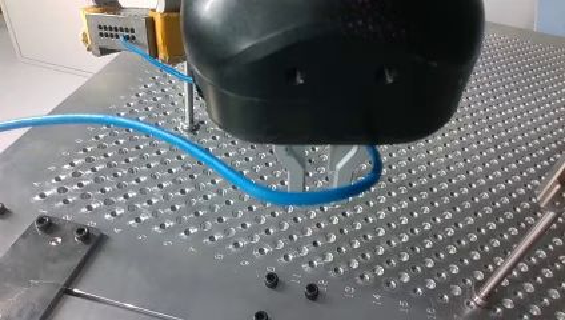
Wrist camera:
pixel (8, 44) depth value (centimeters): 174.8
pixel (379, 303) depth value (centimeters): 29.4
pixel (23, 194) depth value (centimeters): 32.2
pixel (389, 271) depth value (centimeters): 31.6
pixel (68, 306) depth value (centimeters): 26.1
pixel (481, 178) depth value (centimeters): 41.7
